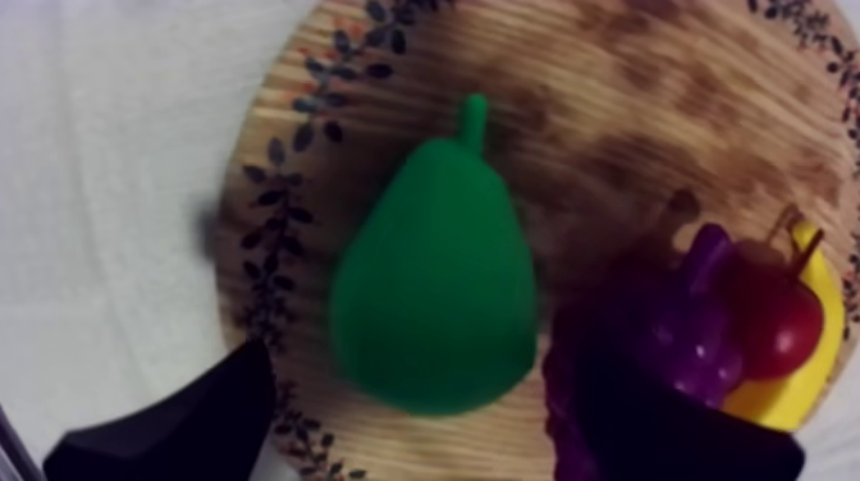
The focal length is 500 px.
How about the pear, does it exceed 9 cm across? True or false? False
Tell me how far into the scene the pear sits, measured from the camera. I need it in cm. 12.5
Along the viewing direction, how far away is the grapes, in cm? 13.6
